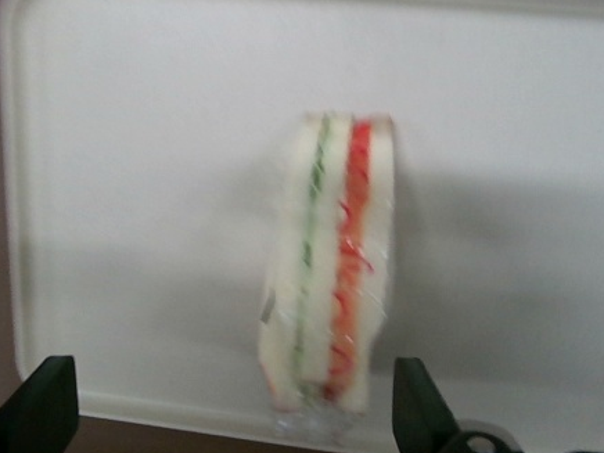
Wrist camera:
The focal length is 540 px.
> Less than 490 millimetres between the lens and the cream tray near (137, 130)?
yes
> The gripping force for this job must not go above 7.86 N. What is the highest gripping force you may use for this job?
I may use a gripping force of up to 7.86 N.
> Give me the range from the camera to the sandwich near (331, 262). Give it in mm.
234 millimetres
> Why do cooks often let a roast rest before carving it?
Resting lets the juices settle back through the meat, so less is lost when it is cut.
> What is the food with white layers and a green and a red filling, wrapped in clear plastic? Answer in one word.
Sandwich
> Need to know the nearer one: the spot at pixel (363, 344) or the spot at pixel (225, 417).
the spot at pixel (363, 344)
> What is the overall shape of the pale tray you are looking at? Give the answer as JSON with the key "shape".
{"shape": "rectangular with rounded corners"}
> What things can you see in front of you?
I can see a wrapped sandwich on a white tray, with my dark gripper fingers at the bottom of the view.
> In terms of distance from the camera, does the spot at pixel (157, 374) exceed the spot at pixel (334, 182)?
yes
